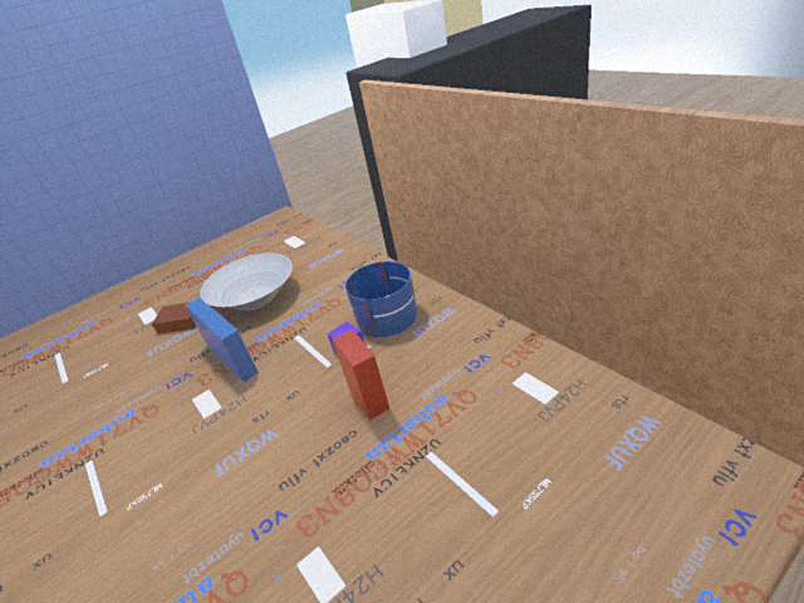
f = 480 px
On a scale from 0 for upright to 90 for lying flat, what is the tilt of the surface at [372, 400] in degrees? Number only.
0
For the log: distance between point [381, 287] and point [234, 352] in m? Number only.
0.24
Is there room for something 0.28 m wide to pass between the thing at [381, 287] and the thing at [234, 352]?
no
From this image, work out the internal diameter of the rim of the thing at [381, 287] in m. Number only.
0.09
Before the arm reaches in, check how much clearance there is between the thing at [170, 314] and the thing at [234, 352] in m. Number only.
0.06
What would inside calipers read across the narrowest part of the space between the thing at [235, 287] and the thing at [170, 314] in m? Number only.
0.02
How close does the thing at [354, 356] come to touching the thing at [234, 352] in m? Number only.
0.15
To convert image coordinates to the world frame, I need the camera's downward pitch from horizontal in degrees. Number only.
36
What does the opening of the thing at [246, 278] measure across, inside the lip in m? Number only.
0.15
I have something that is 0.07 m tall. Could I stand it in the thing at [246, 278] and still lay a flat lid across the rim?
no
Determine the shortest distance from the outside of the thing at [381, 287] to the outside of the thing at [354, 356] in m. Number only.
0.08
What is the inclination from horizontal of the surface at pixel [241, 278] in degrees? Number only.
43
